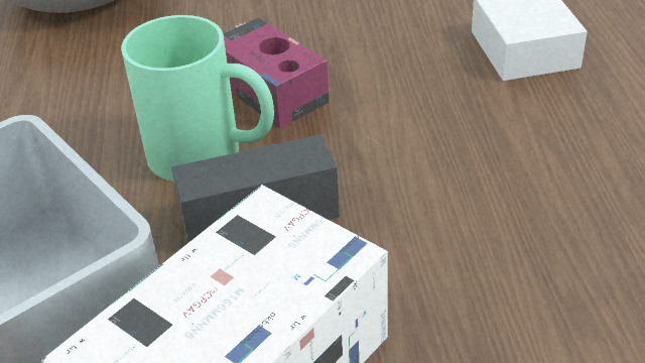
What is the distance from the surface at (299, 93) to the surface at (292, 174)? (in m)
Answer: 0.133
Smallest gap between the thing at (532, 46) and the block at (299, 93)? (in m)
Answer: 0.150
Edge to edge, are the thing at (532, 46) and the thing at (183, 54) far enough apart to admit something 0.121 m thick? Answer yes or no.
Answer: Yes.
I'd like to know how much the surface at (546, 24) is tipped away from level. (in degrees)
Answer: 0
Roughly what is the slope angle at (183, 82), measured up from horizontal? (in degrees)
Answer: 90
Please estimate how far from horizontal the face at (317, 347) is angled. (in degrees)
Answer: 90
